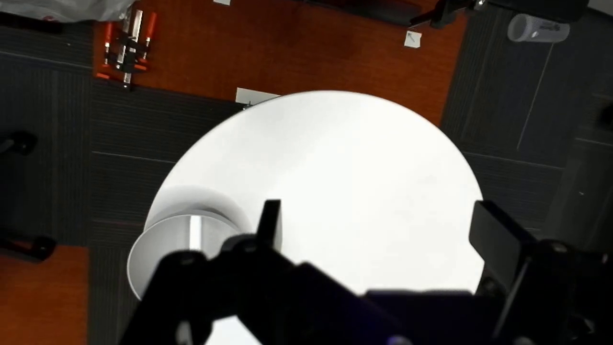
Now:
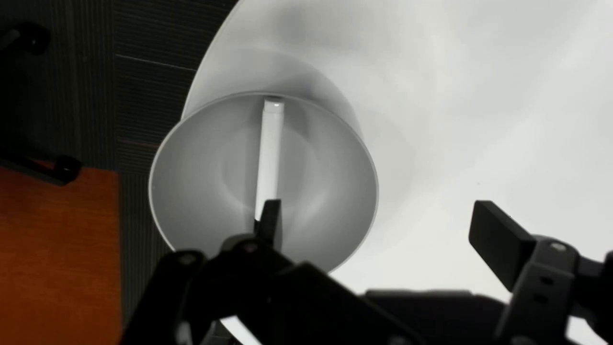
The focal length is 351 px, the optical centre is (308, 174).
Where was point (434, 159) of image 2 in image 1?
[296, 236]
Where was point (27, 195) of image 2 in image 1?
[3, 274]
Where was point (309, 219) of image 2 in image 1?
hidden
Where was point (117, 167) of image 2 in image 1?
[88, 243]
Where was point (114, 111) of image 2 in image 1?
[88, 196]
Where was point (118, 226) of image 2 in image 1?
[87, 296]
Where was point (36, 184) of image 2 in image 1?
[12, 263]
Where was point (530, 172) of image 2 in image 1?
[353, 240]
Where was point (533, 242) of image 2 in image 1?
on the gripper
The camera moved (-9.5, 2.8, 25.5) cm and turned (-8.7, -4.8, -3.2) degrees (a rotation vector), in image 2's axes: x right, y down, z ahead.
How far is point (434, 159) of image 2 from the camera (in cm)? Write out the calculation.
In image 1: (296, 236)
Lens distortion: small
With the camera's turn undone = (296, 236) rotated by (8.7, 4.8, 3.2) degrees = (324, 182)
Parallax in x = 324 - 434 = -110 px
Pixels from centre = 324 - 308 = 16 px
Depth = (focal length · move right - pixels from centre · move ahead) / parallax = (351 · (-9.5) - 16 · 25.5) / (-110) = (-3334.5 - 408) / (-110) = -3742.5 / (-110) = 34.0 cm
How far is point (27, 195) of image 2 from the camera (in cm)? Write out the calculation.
In image 1: (3, 274)
Lens distortion: small
With the camera's turn undone = (3, 274) rotated by (8.7, 4.8, 3.2) degrees = (55, 199)
Parallax in x = 55 - 27 = 28 px
Pixels from centre = 55 - 308 = -253 px
Depth = (focal length · move right - pixels from centre · move ahead) / parallax = (351 · (-9.5) - (-253) · 25.5) / 28 = (-3334.5 - (-6451.5)) / 28 = 3117 / 28 = 111.3 cm
